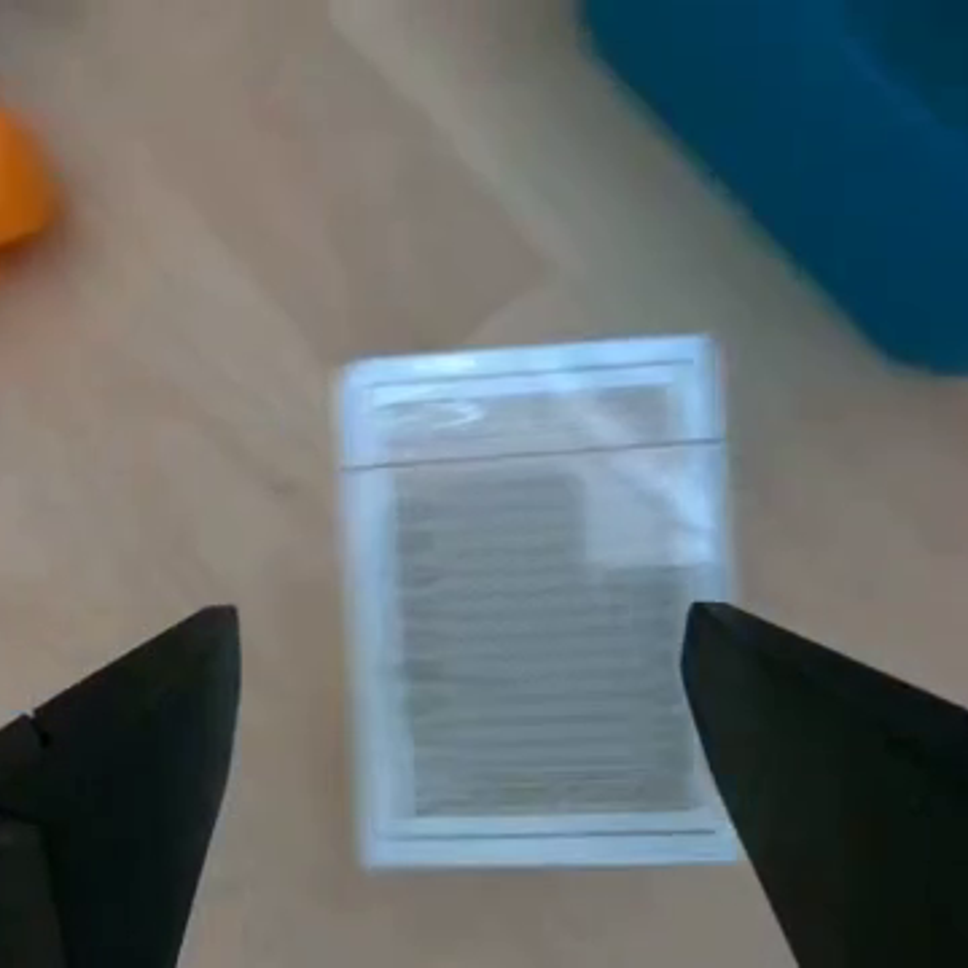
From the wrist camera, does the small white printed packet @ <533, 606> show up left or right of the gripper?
Right.
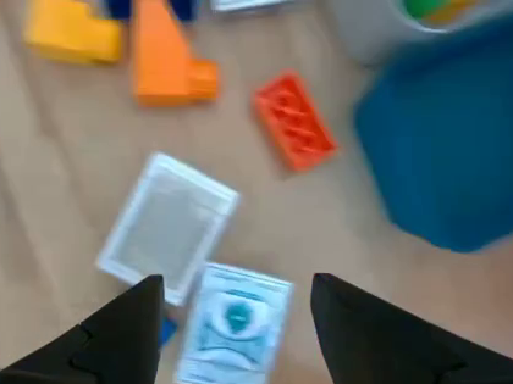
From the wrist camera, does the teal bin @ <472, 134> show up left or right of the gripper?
Right.
